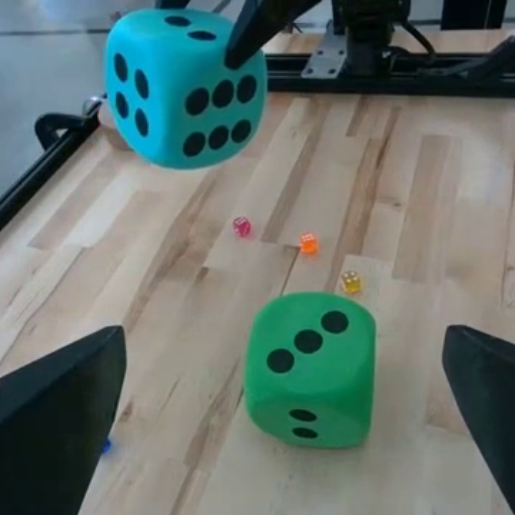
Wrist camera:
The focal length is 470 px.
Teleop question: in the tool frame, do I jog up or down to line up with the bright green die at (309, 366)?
down
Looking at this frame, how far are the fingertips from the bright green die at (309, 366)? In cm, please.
17.3 cm
